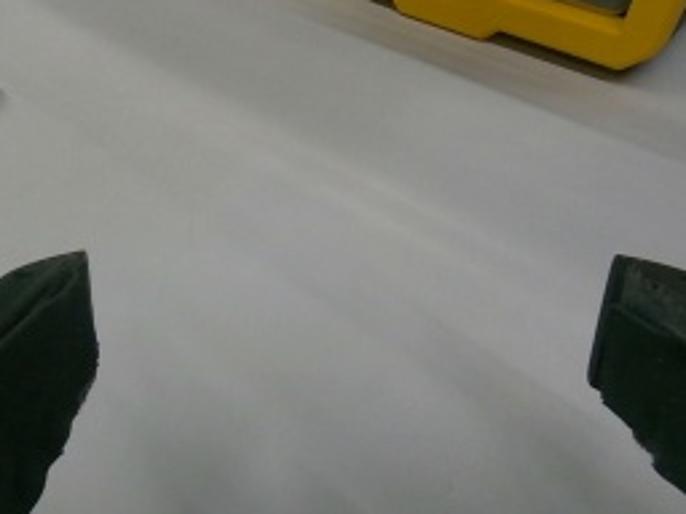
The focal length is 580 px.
What's the depth to the point at x=507, y=234?
Answer:
About 20.7 centimetres from the camera.
What's the depth to the point at x=368, y=488?
Answer:
About 14.3 centimetres from the camera.
What's the depth to the point at x=159, y=426?
Answer:
About 14.9 centimetres from the camera.
What's the depth to the point at x=196, y=357?
Answer:
About 16.4 centimetres from the camera.
What's the depth to the point at x=285, y=311?
Answer:
About 17.8 centimetres from the camera.
What's the depth to the point at x=65, y=314?
Answer:
About 7.5 centimetres from the camera.
